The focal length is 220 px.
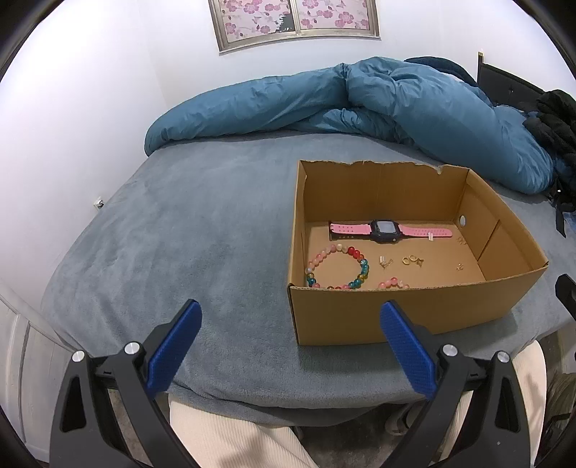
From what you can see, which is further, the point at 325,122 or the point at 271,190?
the point at 325,122

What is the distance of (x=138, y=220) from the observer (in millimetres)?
414

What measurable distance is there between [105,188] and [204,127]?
93.5cm

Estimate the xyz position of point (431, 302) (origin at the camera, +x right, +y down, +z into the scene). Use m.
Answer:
(0.110, 0.046, 0.141)

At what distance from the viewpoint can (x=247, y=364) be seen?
0.677ft

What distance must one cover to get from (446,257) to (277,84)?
2.227 feet

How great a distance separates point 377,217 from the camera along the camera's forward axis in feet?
1.114

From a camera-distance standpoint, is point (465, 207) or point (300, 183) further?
point (465, 207)

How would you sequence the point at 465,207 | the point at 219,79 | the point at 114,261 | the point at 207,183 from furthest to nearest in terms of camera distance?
1. the point at 219,79
2. the point at 207,183
3. the point at 114,261
4. the point at 465,207

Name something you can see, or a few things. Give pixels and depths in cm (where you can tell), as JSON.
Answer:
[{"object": "pink-strapped watch", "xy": [387, 229], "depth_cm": 31.0}, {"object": "multicoloured bead bracelet", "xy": [334, 249]}, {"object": "bed", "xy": [179, 233], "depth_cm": 36.6}, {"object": "open cardboard box", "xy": [360, 316], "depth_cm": 16.1}, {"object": "rumpled blue duvet", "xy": [360, 104], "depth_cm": 58.5}]

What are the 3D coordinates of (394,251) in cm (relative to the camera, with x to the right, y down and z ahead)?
(15.4, 1.2, 29.7)

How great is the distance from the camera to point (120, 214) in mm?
448

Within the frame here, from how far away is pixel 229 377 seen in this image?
0.645ft

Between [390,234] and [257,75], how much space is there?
1.817m

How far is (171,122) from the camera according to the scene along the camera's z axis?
0.704 meters

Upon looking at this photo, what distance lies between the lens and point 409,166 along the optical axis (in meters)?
0.278

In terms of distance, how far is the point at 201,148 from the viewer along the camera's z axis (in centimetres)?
66.9

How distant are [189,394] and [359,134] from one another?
776mm
